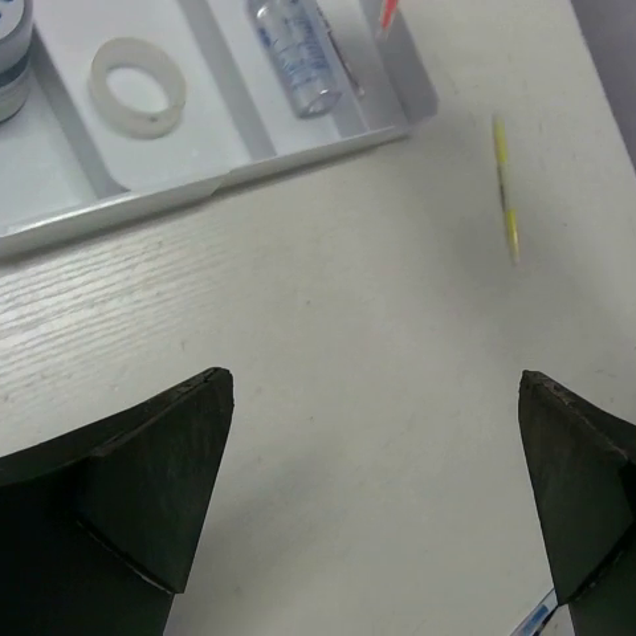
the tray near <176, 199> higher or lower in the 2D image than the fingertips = Higher.
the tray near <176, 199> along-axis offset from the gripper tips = 6.6 inches.
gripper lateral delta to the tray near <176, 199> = Left: 4.9 inches.
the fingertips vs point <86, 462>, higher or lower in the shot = Higher.
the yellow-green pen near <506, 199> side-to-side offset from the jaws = Right: 4.5 inches.
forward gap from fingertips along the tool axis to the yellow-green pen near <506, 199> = 13.2 inches.
